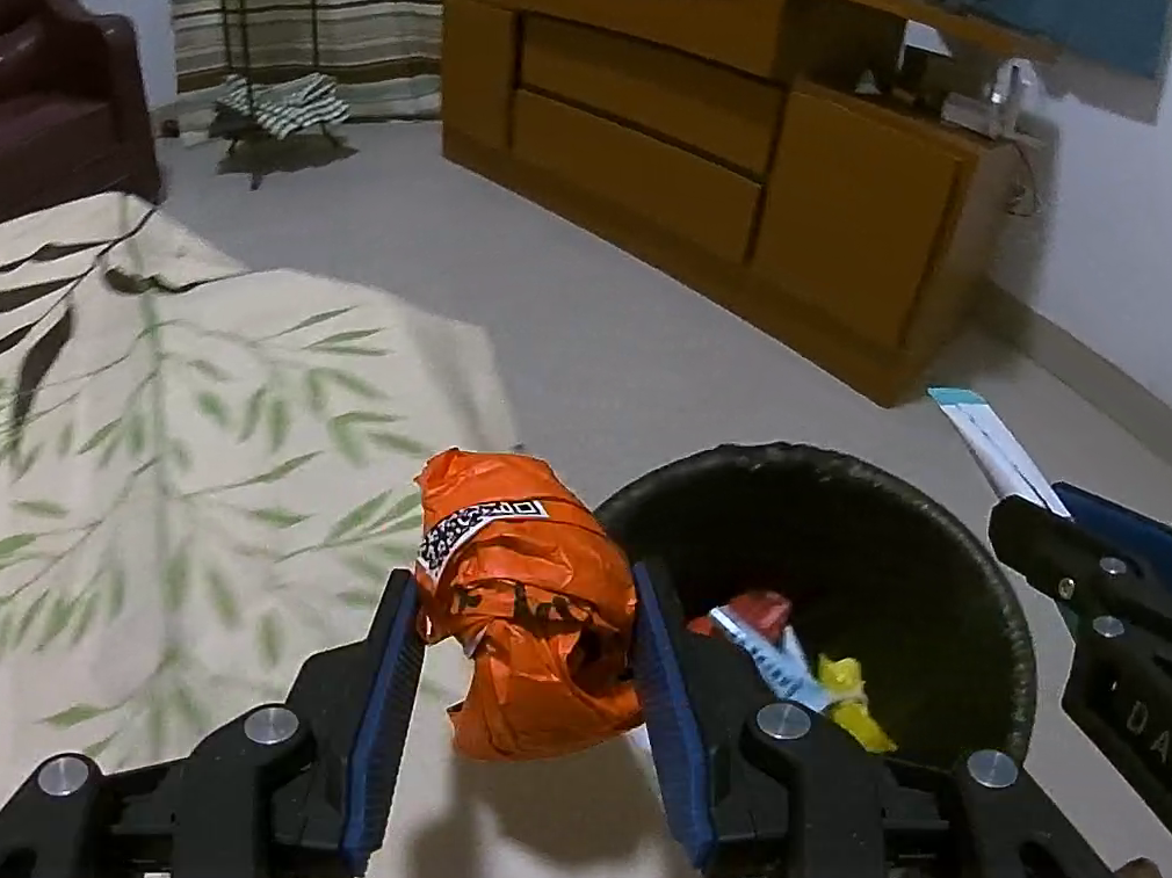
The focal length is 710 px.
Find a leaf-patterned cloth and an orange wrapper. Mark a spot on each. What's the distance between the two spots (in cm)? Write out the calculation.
Leaf-patterned cloth: pixel (65, 478), depth ~ 19.9 cm
Orange wrapper: pixel (523, 578), depth ~ 10.0 cm
Gap across the image ~ 15.1 cm
Depth gap = 19.9 - 10.0 = 9.9 cm
Straight-line distance = sqrt(gap across the image**2 + depth gap**2) = sqrt(15.1**2 + 9.9**2) = 18.1 cm
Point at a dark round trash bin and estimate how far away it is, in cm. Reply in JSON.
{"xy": [884, 578], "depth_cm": 36.3}
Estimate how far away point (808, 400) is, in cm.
118.8
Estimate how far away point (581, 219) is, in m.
1.592
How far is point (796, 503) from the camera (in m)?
0.379
